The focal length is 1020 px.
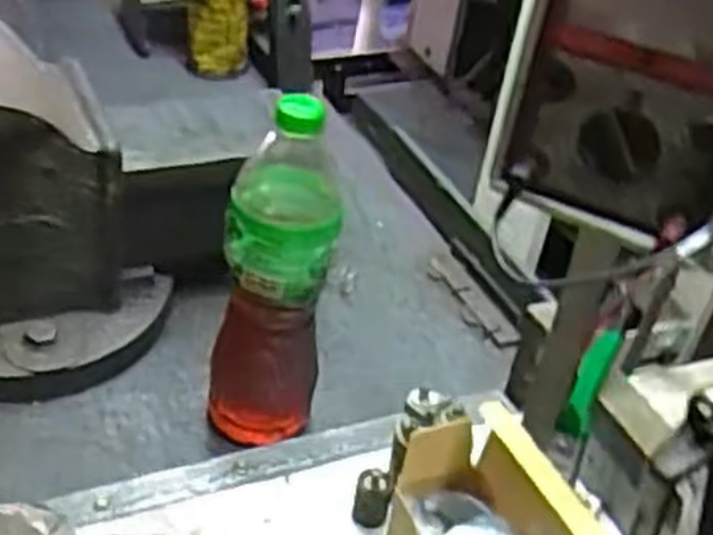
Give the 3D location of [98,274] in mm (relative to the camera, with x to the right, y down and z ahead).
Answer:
(-198, 6, 764)

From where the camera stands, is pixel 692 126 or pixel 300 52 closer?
pixel 692 126

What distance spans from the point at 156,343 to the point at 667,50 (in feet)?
1.545

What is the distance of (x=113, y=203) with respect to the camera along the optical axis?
0.733 m

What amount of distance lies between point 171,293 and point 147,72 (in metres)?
0.482

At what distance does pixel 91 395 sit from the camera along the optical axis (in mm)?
779

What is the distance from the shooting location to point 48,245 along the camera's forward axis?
2.422 feet

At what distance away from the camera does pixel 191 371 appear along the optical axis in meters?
0.811

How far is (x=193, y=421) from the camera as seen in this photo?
0.779 meters

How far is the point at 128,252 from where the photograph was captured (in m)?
0.808

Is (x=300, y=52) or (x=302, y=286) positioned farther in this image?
(x=300, y=52)

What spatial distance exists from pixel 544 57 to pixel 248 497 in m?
0.347

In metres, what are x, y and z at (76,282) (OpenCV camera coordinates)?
(-0.215, 0.012, 0.763)

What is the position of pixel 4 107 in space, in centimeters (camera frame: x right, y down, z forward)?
(-23.1, -10.5, 64.5)

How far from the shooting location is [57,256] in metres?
0.746

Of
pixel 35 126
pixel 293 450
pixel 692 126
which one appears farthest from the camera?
pixel 293 450

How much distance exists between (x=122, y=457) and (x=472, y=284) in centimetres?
36.8

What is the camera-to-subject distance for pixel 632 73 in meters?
0.526

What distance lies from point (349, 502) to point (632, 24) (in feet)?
1.163

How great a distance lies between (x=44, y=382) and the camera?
0.758 meters

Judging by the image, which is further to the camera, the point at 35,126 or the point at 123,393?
the point at 123,393

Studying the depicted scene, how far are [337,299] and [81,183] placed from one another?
0.289 metres

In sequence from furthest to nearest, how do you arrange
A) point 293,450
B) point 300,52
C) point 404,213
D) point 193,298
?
point 300,52
point 404,213
point 193,298
point 293,450
